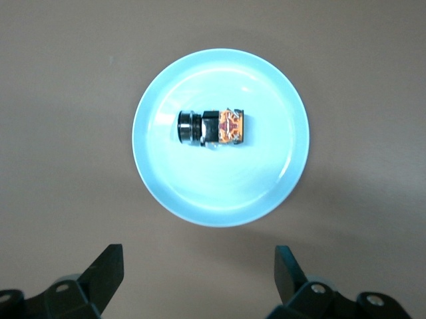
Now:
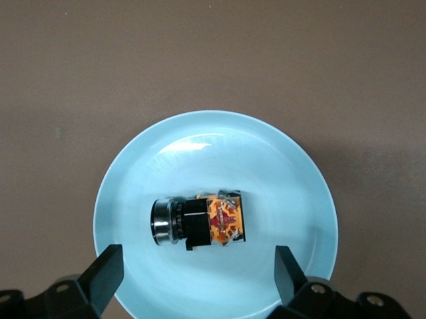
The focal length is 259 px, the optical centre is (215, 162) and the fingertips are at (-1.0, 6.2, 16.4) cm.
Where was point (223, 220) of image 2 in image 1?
[229, 126]
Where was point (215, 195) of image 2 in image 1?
[224, 110]
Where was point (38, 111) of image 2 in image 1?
[98, 43]
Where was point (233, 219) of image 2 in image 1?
[236, 126]
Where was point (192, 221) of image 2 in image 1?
[207, 124]
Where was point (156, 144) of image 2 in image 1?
[184, 73]
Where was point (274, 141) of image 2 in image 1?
[270, 76]
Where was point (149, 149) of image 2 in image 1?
[177, 76]
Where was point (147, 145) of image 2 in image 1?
[176, 73]
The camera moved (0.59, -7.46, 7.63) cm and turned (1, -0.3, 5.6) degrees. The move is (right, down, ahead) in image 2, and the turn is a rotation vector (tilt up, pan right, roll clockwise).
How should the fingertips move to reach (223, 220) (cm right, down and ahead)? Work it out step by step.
Same point in image 1: (229, 126)
Lens distortion: small
With the camera's turn undone = (229, 126) rotated by (-1, 0.3, -5.6) degrees = (227, 129)
Parallax in y = 129 - 220 = -91 px
Pixels from centre = 129 - 162 = -33 px
Depth = (focal length * move down - pixels from centre * move ahead) / parallax = (259 * (-7.46) - (-33) * 7.63) / (-91) = (-1932.14 - (-251.79)) / (-91) = -1680.35 / (-91) = 18.5 cm
Right of the camera = (x - centre x) * depth / focal length = (223 - 215) * 18.5 / 259 = 0.6 cm
Down from the camera = (y - centre y) * depth / focal length = (220 - 162) * 18.5 / 259 = 4.1 cm
Offset = (right, down, depth) - fingertips = (0.6, 4.1, 18.5) - (-1.0, 6.2, 16.4) = (1.6, -2.1, 2.1) cm
Between the fingers? no
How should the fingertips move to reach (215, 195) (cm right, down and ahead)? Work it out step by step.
Same point in image 1: (224, 110)
Lens distortion: small
With the camera's turn undone = (224, 110) rotated by (-1, 0.3, -5.6) degrees = (220, 114)
Parallax in y = 114 - 195 = -81 px
Pixels from centre = 114 - 162 = -48 px
Depth = (focal length * move down - pixels from centre * move ahead) / parallax = (259 * (-7.46) - (-48) * 7.63) / (-81) = (-1932.14 - (-366.24)) / (-81) = -1565.9 / (-81) = 19.3 cm
Right of the camera = (x - centre x) * depth / focal length = (215 - 215) * 19.3 / 259 = 0.0 cm
Down from the camera = (y - centre y) * depth / focal length = (195 - 162) * 19.3 / 259 = 2.5 cm
Offset = (right, down, depth) - fingertips = (0.0, 2.5, 19.3) - (-1.0, 6.2, 16.4) = (1.0, -3.7, 2.9) cm
Between the fingers? no
